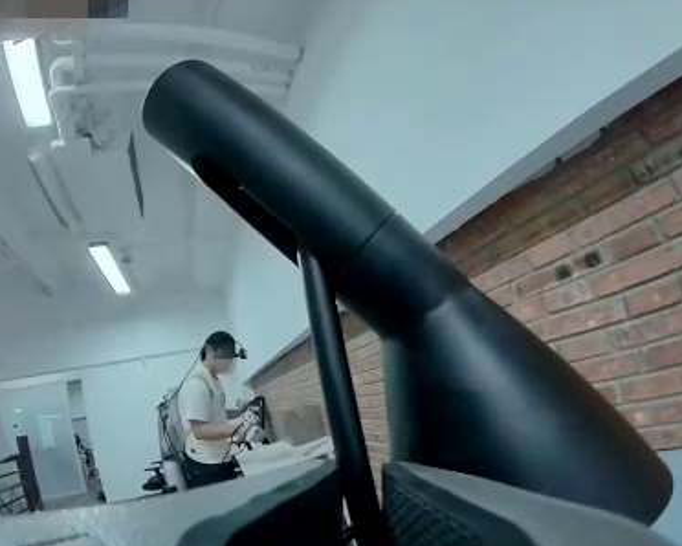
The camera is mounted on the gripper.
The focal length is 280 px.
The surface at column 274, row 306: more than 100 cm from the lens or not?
yep
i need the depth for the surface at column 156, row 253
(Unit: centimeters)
313.7 cm
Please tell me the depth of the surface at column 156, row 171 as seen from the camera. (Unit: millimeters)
2191 mm
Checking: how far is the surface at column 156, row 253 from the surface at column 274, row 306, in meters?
2.175 m
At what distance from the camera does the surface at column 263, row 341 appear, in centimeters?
241.0 cm
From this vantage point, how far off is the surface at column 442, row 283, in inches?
4.5 in
